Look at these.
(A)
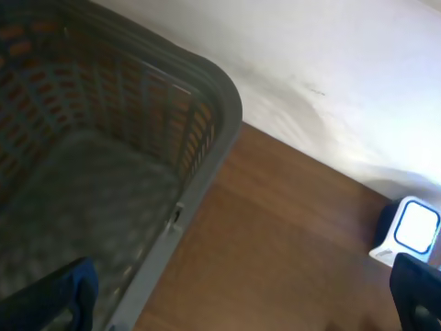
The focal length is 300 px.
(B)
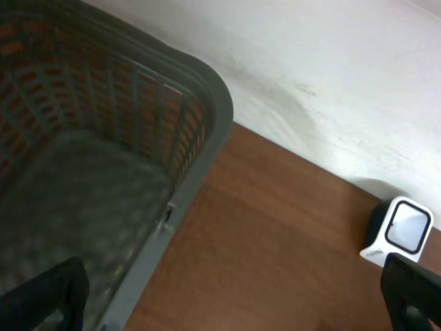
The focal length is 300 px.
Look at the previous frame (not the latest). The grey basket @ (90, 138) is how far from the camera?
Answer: Around 541 mm.
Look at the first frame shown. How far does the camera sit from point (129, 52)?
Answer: Around 346 mm.
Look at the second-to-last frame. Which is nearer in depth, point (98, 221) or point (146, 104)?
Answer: Point (146, 104).
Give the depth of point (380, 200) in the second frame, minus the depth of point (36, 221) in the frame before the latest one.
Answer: 157 mm.
